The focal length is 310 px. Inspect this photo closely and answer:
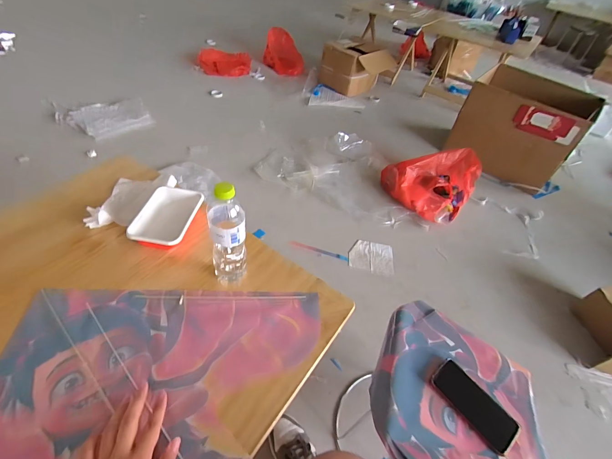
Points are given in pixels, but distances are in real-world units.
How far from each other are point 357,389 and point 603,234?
1.316 metres

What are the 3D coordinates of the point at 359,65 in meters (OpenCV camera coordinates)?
(0.449, -1.377, 2.596)

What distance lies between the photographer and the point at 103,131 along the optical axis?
1888 millimetres

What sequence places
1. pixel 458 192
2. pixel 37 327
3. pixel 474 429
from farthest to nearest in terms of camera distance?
1. pixel 458 192
2. pixel 474 429
3. pixel 37 327

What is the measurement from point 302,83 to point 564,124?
1.853 meters

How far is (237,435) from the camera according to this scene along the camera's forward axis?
475mm

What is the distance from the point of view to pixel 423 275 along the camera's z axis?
1.476m

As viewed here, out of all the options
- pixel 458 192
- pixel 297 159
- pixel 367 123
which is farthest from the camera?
pixel 367 123

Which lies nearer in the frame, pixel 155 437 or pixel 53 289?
pixel 155 437

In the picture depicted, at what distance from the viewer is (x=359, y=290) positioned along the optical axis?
4.434 ft

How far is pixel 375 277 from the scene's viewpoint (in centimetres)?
139.6

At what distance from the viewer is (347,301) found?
67.2 centimetres

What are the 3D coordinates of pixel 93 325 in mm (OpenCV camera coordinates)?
(-381, 172, 554)

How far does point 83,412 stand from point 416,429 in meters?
0.578

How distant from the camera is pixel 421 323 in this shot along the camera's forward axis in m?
0.768

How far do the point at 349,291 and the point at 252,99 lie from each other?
183.0 cm

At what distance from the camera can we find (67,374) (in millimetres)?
501

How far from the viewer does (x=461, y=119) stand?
7.247ft

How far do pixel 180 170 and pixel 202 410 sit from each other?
1.367 metres

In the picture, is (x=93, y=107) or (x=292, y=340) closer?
(x=292, y=340)

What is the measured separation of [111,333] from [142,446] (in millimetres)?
207

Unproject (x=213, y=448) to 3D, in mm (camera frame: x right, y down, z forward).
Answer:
(-137, 325, 459)

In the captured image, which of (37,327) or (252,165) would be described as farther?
(252,165)
